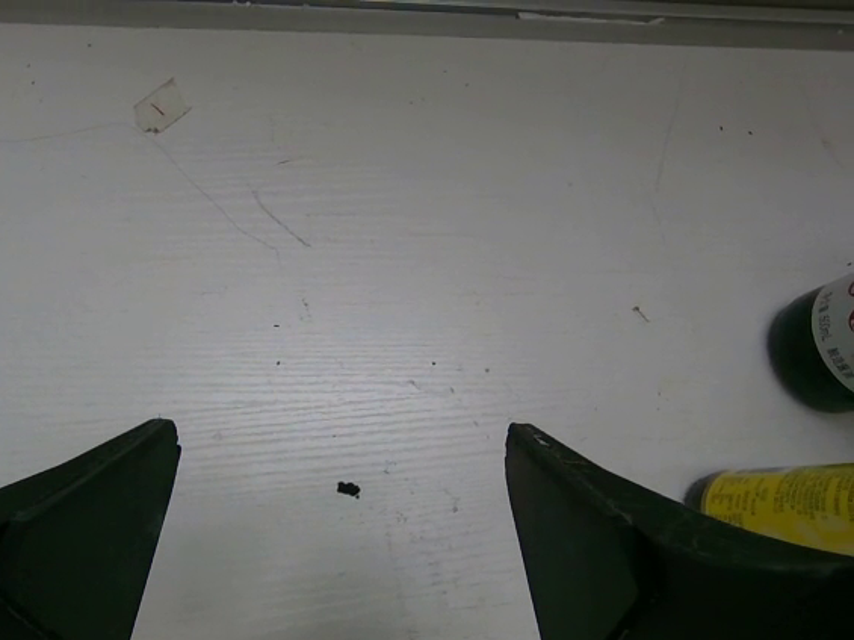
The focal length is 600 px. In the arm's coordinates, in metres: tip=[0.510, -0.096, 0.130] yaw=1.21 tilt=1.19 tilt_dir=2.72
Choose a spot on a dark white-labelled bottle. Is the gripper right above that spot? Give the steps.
Dark white-labelled bottle: at (813, 351)
Spot straight below the gripper: (307, 484)
Error right in the image: about 0.238 m
Error up in the image: about 0.063 m
Image right, in the arm's axes = (cos(yaw), sin(yaw)) = (cos(1.21), sin(1.21)) = (0.353, 0.936)
Image up, in the arm's axes = (-sin(yaw), cos(yaw)) = (-0.936, 0.353)
Move = error right * image right + error up * image up = 0.238 * (0.353, 0.936) + 0.063 * (-0.936, 0.353) = (0.025, 0.245) m
Goal = tip + move = (0.510, -0.096) + (0.025, 0.245) = (0.535, 0.149) m
Distance to move = sqrt(0.025^2 + 0.245^2) = 0.246 m
Lined up (within 0.02 m)? 0.246 >= 0.02, so no
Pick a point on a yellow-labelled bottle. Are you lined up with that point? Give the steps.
Yellow-labelled bottle: at (782, 509)
Spot straight below the gripper: (307, 484)
Error right in the image: about 0.178 m
Error up in the image: about -0.013 m
Image right, in the arm's axes = (cos(yaw), sin(yaw)) = (cos(1.21), sin(1.21)) = (0.353, 0.936)
Image up, in the arm's axes = (-sin(yaw), cos(yaw)) = (-0.936, 0.353)
Move = error right * image right + error up * image up = 0.178 * (0.353, 0.936) + (-0.013) * (-0.936, 0.353) = (0.075, 0.162) m
Goal = tip + move = (0.510, -0.096) + (0.075, 0.162) = (0.585, 0.066) m
Distance to move = sqrt(0.075^2 + 0.162^2) = 0.179 m
Lined up (within 0.02 m)? 0.179 >= 0.02, so no
